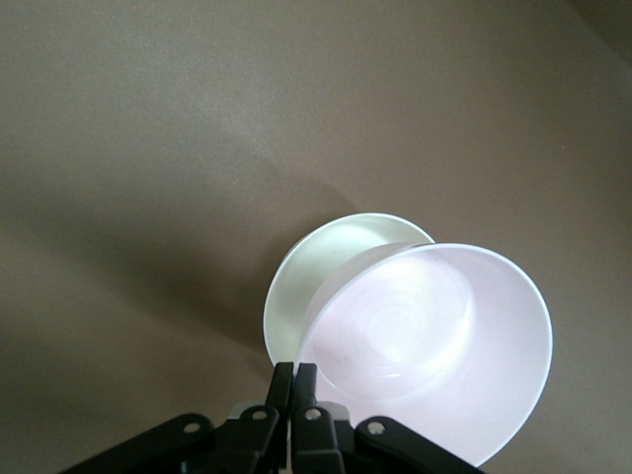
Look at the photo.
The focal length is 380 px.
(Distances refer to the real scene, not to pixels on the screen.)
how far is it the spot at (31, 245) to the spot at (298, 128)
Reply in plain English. Somewhere around 16.0 cm.
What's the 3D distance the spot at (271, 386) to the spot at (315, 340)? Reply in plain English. Just about 5.1 cm.
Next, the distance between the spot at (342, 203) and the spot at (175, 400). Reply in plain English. Roughly 16.2 cm in a straight line.
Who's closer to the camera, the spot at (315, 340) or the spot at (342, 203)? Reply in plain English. The spot at (315, 340) is closer to the camera.
